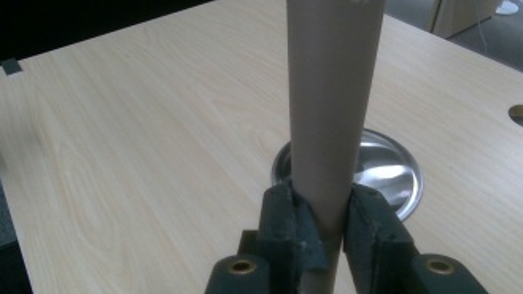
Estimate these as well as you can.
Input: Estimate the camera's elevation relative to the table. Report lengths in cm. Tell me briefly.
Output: The camera is 26.0 centimetres above the table.
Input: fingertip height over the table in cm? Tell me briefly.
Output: The tool tip's height over the table is 17.0 centimetres.
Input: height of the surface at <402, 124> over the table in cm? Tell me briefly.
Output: The surface at <402, 124> is 0.0 centimetres above the table.
